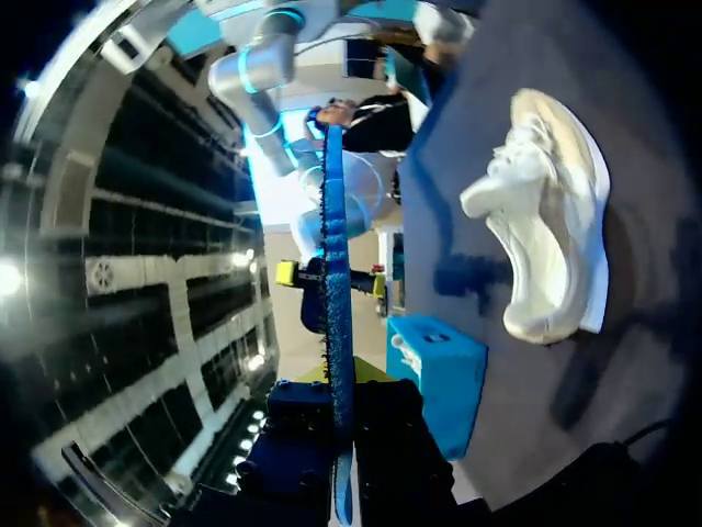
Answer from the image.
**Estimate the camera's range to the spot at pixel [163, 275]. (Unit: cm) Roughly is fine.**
373 cm.

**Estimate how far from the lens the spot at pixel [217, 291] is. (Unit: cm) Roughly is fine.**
545 cm.

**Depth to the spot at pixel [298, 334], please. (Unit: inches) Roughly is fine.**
104 in.

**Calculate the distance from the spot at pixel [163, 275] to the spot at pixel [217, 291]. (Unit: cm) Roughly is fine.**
183 cm.

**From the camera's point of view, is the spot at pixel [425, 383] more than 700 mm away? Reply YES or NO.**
NO.

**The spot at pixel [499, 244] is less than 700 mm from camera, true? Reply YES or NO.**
YES.

